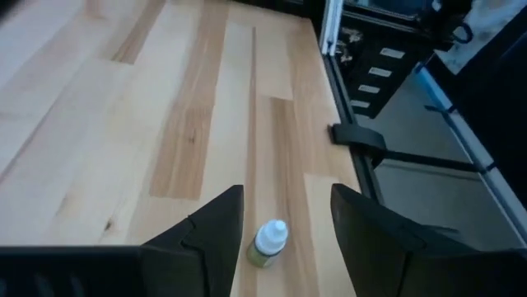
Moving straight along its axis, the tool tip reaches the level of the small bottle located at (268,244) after 3.3 centimetres.
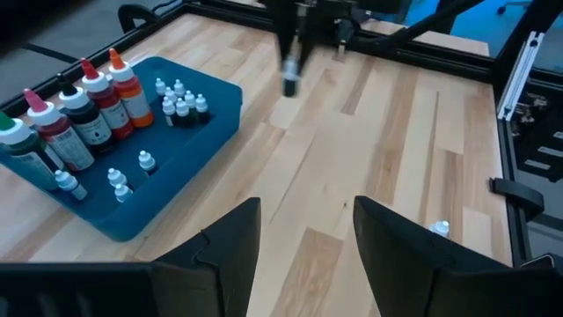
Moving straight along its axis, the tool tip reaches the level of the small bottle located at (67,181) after 20.5 centimetres.
